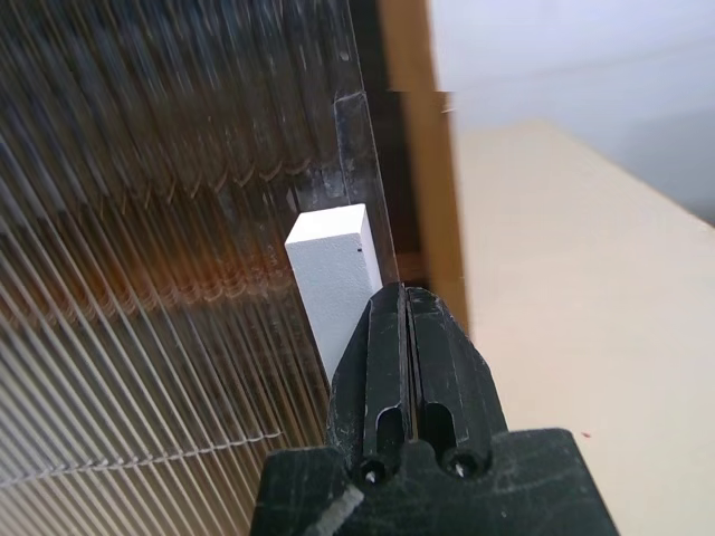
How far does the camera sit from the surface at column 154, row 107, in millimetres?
111 millimetres.
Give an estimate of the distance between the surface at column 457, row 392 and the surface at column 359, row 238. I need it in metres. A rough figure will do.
0.04 metres.
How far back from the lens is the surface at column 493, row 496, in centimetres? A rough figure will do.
5 centimetres.
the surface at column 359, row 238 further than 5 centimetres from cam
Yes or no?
Yes.
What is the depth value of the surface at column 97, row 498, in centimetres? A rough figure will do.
18 centimetres.
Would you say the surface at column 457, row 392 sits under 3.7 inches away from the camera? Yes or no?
Yes.
